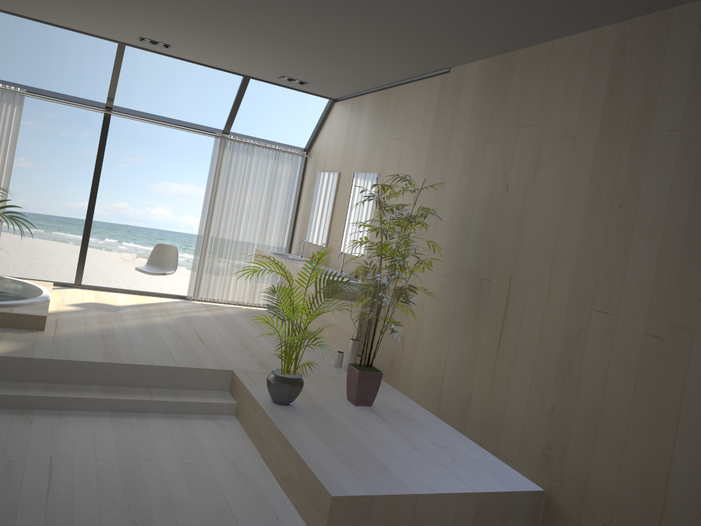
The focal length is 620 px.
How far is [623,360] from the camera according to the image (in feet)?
10.7

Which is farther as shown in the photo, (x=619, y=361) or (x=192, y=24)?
(x=192, y=24)

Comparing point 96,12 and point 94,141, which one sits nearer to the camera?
point 96,12

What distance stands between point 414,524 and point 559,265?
1.69 m

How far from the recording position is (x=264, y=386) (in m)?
4.66

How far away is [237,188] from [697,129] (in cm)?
560

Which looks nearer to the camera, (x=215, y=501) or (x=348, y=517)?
(x=348, y=517)

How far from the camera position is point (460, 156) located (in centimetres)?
485

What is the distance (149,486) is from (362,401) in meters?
1.69

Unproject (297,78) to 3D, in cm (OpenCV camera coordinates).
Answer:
(-58, -201, 663)

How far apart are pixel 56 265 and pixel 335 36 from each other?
14042mm

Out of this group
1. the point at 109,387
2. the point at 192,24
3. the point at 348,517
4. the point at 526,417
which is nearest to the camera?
the point at 348,517

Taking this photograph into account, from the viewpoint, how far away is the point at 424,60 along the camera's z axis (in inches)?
199

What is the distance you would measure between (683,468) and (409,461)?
4.75ft

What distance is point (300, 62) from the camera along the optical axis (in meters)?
5.86

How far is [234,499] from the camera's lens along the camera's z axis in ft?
11.2

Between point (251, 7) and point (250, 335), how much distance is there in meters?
3.25

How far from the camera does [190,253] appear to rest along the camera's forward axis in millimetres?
17544

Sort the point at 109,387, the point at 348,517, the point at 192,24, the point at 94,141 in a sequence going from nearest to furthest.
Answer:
the point at 348,517
the point at 109,387
the point at 192,24
the point at 94,141

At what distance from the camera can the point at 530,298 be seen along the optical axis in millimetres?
3928

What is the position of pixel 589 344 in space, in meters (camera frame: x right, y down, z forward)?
(1.33, 0.45, 3.47)

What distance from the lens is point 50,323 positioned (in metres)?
5.36

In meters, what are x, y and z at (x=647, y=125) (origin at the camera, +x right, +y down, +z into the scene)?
(1.60, -0.74, 3.27)
